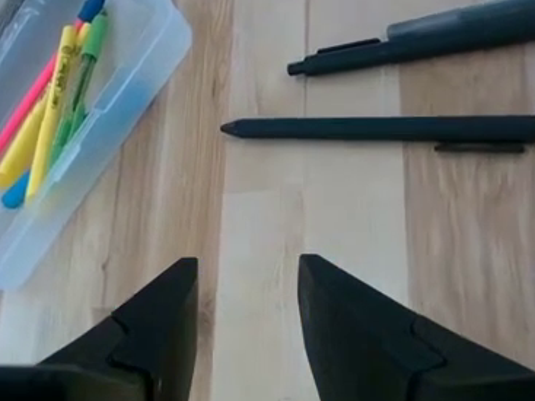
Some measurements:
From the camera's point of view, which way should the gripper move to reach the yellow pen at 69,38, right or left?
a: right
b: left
b
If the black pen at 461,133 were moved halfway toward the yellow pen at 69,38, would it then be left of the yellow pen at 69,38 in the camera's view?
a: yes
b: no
b
